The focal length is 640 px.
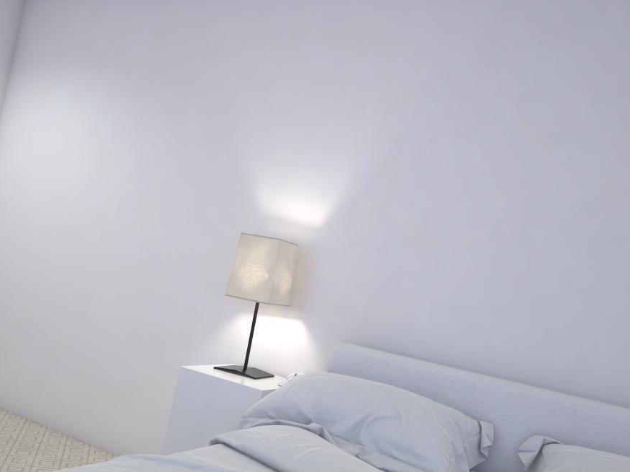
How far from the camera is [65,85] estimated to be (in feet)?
12.2

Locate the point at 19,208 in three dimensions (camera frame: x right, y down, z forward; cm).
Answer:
(-175, -16, 376)

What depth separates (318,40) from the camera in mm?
2976

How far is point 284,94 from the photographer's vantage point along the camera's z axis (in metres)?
3.02

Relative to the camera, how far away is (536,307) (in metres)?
2.36

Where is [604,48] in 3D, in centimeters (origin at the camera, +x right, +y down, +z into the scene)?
(106, -69, 240)

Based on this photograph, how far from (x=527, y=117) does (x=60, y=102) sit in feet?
8.63

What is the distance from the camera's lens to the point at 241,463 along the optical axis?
1.69m

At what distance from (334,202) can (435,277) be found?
0.57 m

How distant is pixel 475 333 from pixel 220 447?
111 centimetres

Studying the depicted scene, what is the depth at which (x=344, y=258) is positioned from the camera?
2.75 meters

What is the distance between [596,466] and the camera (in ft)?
5.96

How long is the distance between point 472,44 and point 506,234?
0.80 metres

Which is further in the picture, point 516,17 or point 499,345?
point 516,17

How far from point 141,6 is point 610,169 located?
2.56 metres

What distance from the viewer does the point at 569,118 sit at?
242 cm

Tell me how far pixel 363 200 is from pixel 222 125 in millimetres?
868

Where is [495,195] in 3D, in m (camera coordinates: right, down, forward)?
(0.70, -0.16, 2.50)

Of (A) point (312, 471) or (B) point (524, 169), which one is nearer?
(A) point (312, 471)

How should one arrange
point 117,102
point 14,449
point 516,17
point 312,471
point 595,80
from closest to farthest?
point 312,471 < point 595,80 < point 516,17 < point 14,449 < point 117,102

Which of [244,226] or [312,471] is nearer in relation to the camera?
[312,471]

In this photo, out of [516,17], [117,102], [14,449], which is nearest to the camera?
[516,17]

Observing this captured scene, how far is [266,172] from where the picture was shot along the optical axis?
2995 mm
